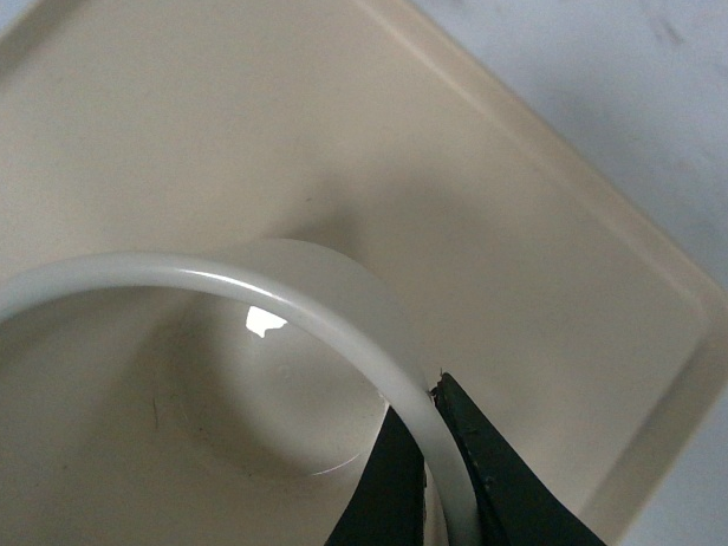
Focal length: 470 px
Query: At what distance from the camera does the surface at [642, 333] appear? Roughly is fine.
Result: 0.20m.
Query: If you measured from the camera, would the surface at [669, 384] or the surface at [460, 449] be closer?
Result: The surface at [460, 449].
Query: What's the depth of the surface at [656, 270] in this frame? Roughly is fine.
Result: 0.20m.
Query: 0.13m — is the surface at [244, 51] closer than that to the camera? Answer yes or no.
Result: No.
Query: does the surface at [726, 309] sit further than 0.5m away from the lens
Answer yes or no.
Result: No.
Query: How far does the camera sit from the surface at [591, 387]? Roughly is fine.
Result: 0.20m.
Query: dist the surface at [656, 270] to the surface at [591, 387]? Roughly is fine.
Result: 0.06m.
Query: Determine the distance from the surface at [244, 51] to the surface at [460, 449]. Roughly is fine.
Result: 0.18m.
